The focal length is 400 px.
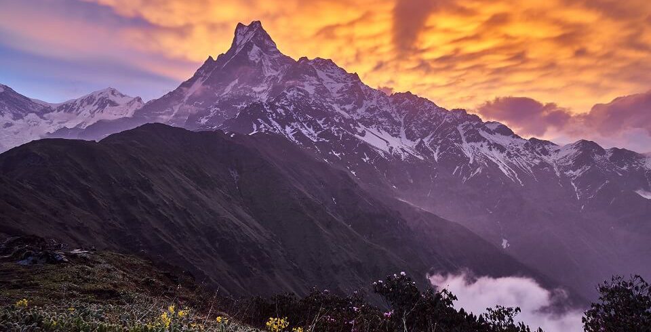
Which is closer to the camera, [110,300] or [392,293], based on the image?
[110,300]

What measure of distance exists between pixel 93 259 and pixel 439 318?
101 ft

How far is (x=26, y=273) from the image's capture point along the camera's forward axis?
92.6 ft

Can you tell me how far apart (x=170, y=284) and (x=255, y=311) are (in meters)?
9.37

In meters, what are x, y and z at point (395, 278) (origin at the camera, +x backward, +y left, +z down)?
(-42.69, -7.54, 12.05)

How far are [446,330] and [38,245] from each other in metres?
41.8

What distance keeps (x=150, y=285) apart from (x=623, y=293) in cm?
4005

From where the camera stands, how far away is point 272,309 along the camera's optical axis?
3847cm

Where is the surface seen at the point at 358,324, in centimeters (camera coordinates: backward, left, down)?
(-2577, -213, 1031)

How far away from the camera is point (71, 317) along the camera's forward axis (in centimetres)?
1261

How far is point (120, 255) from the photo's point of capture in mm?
41750

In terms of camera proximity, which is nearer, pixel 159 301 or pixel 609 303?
pixel 159 301

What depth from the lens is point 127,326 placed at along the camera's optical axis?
1175cm

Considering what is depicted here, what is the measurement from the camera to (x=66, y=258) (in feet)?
107

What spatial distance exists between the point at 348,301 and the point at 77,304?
92.4 feet

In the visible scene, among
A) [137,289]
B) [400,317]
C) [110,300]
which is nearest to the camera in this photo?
[110,300]

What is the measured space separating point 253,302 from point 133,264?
15.1 m

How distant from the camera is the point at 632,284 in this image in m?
34.3

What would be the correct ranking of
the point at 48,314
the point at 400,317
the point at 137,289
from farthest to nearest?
the point at 400,317 > the point at 137,289 > the point at 48,314

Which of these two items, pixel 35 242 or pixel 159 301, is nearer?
pixel 159 301

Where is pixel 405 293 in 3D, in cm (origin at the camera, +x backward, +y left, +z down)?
(-4066, -822, 1301)

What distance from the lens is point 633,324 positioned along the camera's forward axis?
29781mm

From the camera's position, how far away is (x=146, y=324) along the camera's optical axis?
11.5 m
